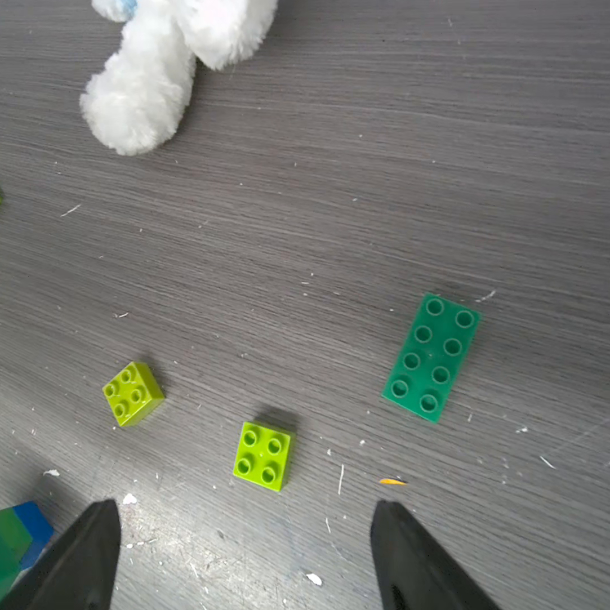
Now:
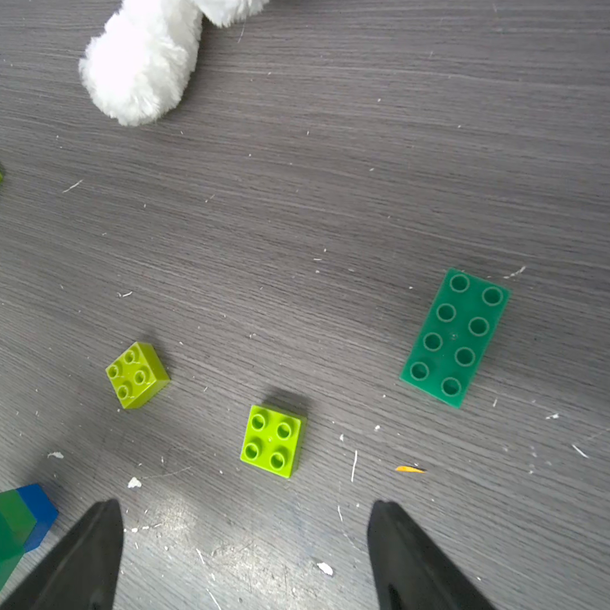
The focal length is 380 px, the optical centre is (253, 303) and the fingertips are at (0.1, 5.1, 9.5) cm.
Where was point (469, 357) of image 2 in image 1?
[444, 375]
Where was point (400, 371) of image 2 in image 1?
[382, 388]
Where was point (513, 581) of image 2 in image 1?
[489, 586]
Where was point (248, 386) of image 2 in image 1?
[240, 403]
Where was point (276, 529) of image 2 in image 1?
[267, 542]
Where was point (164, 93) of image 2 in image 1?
[160, 127]
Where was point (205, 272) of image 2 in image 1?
[199, 294]
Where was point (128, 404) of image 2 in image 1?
[123, 422]
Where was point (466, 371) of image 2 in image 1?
[442, 388]
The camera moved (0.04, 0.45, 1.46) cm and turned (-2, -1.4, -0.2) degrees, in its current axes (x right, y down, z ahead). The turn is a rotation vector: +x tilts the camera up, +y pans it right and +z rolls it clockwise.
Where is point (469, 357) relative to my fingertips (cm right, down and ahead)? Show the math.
In image 1: (444, 375)
Lens distortion: small
With the camera's turn undone = (444, 375) rotated by (2, 1.4, 0.2) degrees = (454, 363)
Parallax in x = 454 - 469 = -15 px
Pixels from centre = 454 - 253 = 201 px
Depth = (focal length × move right - pixels from centre × move ahead) / parallax = (380 × 0.04 - 201 × 1.46) / (-15) = (15.2 - 293.46) / (-15) = -278.26 / (-15) = 18.6 cm
Right of the camera = (x - centre x) × depth / focal length = (469 - 253) × 18.6 / 380 = 10.6 cm
Down from the camera = (y - centre y) × depth / focal length = (357 - 303) × 18.6 / 380 = 2.6 cm
From the fingertips = (right, down, depth) - fingertips = (10.6, 2.6, 18.6) - (0.1, 5.1, 9.5) = (10.5, -2.5, 9.1) cm
Is that point where the fingertips would close? no
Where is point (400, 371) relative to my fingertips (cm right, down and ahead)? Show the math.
In image 1: (382, 388)
Lens distortion: small
With the camera's turn undone = (382, 388) rotated by (2, 1.4, 0.2) degrees = (391, 375)
Parallax in x = 391 - 400 = -9 px, too small to triangulate
Depth by eye ≈ 22.6 cm
Right of the camera ≈ 8.8 cm
Down from the camera ≈ 3.8 cm
From the fingertips = (right, down, depth) - fingertips = (8.8, 3.8, 22.6) - (0.1, 5.1, 9.5) = (8.7, -1.3, 13.1) cm
Is that point where the fingertips would close? no
